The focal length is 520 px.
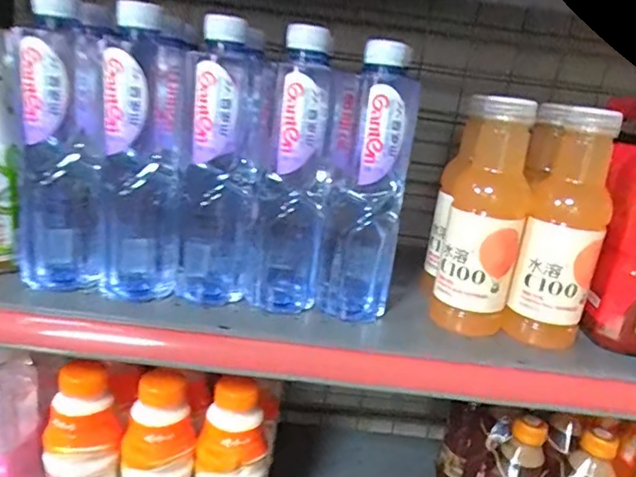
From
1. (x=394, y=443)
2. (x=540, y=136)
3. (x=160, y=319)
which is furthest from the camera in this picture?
(x=394, y=443)

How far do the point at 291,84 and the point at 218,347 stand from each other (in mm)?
209

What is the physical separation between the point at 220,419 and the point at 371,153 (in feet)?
0.905

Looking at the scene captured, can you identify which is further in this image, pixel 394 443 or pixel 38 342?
pixel 394 443

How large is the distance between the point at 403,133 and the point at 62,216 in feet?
0.986

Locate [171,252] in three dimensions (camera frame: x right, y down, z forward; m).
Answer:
(-0.130, 0.012, 0.462)

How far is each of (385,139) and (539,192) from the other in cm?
14.3

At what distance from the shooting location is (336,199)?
0.440 metres

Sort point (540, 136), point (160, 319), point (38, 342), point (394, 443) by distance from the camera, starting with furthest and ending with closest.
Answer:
point (394, 443) > point (540, 136) > point (160, 319) > point (38, 342)

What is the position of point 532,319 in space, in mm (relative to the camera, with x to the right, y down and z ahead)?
(186, 70, 451)

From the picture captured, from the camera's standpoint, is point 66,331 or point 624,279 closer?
point 66,331

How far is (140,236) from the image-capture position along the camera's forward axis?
1.535ft

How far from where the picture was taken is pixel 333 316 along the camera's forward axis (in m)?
0.456

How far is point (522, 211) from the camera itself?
44.0 cm

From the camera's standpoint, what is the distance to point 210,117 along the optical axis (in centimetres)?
40.0

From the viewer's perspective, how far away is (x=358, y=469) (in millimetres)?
665

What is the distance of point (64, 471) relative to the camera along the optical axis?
47.1 centimetres

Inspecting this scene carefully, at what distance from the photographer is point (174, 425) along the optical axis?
469mm

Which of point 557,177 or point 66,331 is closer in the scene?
point 66,331

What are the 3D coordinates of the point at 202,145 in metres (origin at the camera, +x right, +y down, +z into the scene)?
(-0.090, -0.072, 0.406)

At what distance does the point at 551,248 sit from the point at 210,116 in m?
0.295

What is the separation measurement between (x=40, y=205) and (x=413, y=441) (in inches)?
22.19

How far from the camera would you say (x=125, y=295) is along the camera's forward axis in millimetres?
452
